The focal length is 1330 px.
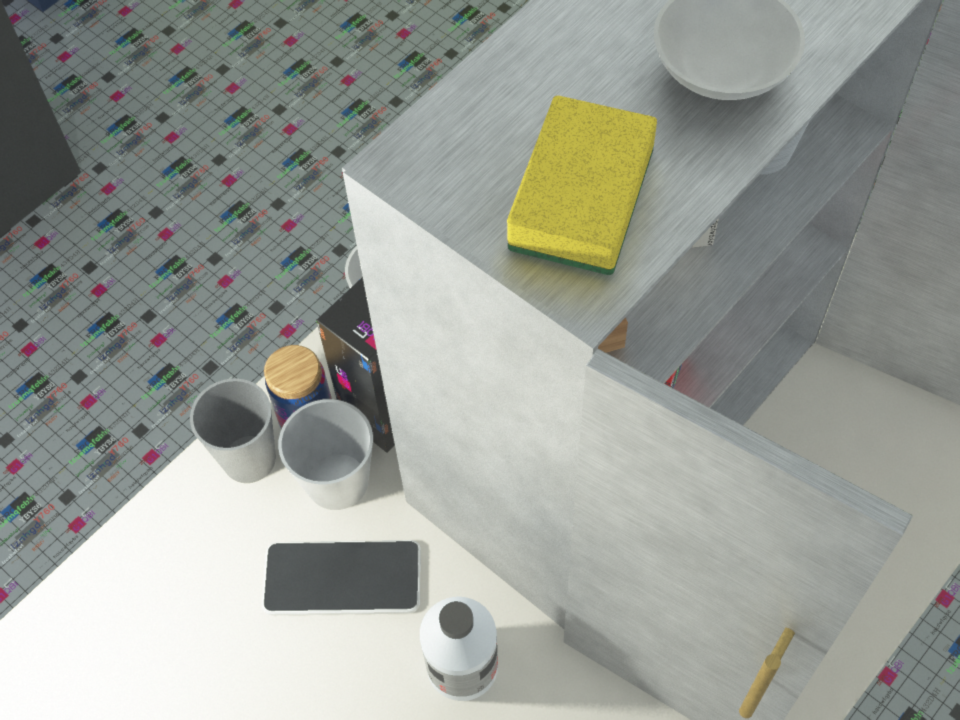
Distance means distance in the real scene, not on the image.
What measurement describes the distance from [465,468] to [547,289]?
345 millimetres

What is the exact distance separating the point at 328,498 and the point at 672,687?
0.38 m

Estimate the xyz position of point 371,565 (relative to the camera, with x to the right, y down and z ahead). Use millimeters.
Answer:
(-107, 203, 1316)

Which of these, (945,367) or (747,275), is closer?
(747,275)

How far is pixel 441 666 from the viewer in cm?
117.3

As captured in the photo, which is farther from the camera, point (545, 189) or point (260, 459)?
point (260, 459)

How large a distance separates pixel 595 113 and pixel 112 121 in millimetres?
2137

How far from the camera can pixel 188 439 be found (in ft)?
7.93

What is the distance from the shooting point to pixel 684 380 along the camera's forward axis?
1209mm

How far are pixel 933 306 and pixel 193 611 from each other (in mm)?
778

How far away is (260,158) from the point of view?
2.74 metres

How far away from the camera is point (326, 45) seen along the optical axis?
288.5cm

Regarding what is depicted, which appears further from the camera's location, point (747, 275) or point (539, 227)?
point (747, 275)

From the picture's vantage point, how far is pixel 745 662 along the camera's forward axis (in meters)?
1.04

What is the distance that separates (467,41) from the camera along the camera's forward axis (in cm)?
287.8

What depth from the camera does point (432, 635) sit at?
1.17 m

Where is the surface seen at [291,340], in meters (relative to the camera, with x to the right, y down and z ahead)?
(-0.356, -0.037, 2.517)
